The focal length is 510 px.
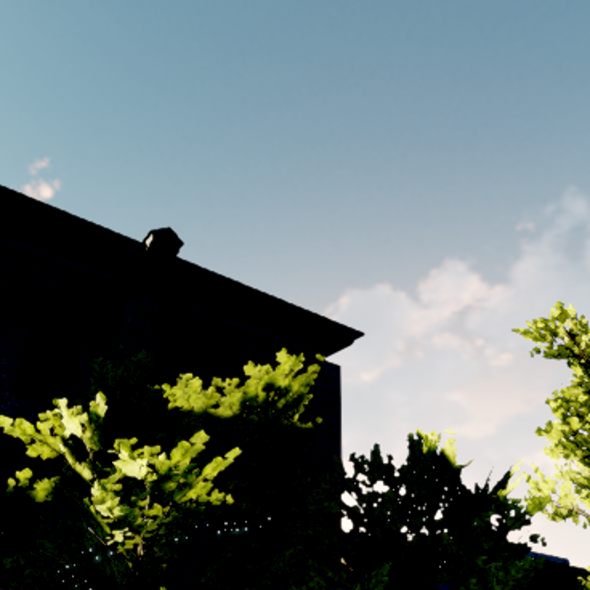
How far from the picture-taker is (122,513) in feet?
15.0

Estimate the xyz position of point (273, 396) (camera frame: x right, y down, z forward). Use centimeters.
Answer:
(-33, 141, 689)

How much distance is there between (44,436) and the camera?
5.57 meters

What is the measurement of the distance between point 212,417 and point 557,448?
12.8m

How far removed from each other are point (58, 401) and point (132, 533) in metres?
1.72

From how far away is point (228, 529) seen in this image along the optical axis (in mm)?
7596

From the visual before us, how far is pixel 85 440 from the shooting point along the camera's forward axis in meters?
5.39

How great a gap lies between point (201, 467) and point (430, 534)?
466 centimetres

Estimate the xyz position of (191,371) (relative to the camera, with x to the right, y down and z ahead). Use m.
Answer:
(-2.38, 1.75, 11.25)

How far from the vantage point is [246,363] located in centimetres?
1189

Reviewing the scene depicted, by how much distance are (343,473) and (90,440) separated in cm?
540

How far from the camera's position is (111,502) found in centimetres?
450

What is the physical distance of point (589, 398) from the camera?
15.7m

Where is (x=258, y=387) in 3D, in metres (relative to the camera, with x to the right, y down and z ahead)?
(-0.51, 1.24, 6.69)

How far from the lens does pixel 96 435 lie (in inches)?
208

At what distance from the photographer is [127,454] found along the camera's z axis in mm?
4348
